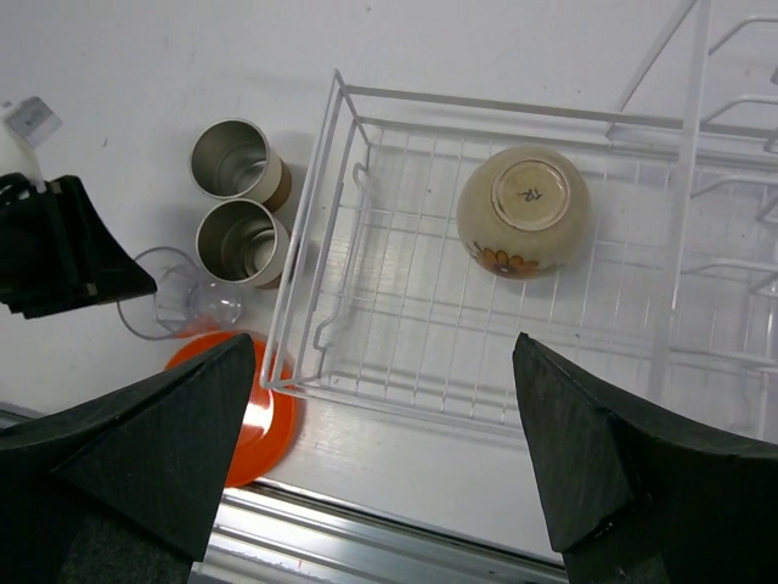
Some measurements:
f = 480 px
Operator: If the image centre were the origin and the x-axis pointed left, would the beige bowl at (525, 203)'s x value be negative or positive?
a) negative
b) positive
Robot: a
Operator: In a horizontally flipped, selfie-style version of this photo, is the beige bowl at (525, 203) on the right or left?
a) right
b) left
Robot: b
